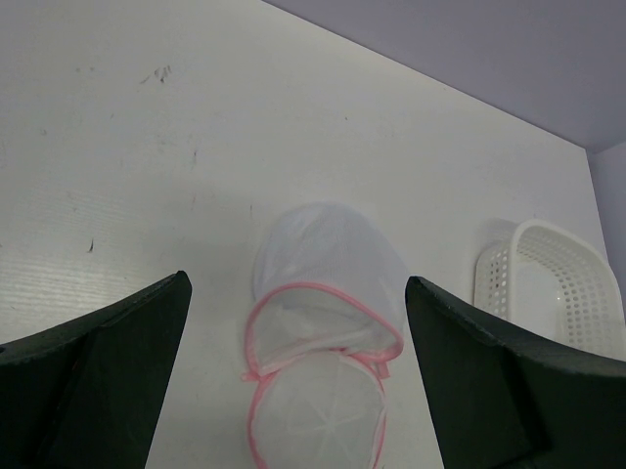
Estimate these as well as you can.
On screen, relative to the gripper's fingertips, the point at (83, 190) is higher.
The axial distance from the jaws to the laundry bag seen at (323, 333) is 0.113 meters.
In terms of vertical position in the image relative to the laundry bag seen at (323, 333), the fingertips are further up.
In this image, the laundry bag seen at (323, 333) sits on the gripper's right.
